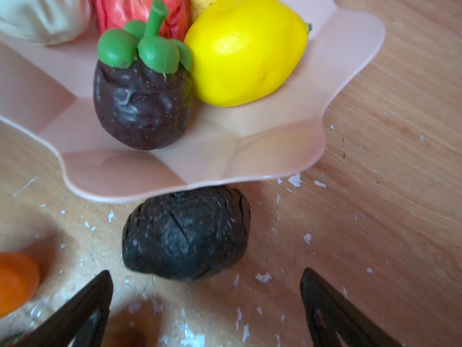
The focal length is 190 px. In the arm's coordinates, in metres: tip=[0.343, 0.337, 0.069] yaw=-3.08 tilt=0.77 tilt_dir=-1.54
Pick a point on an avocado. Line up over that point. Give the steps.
Avocado: pixel (185, 233)
Going straight down, the gripper lands at: (208, 277)
Offset right in the image ≈ -0.013 m
Offset up in the image ≈ 0.021 m
Image right, in the arm's axes = (cos(yaw), sin(yaw)) = (cos(-3.08), sin(-3.08)) = (-0.998, -0.062)
Image up, in the arm's axes = (-sin(yaw), cos(yaw)) = (0.062, -0.998)
Move = offset right × image right + offset up × image up = -0.013 × (-0.998, -0.062) + 0.021 × (0.062, -0.998) = (0.014, -0.020) m
Goal = tip + move = (0.343, 0.337) + (0.014, -0.020) = (0.357, 0.317) m
Distance to move = √(0.014² + (-0.020)²) = 0.024 m
Lined up before the move (within 0.02 m)? 0.024 ≥ 0.02, so no
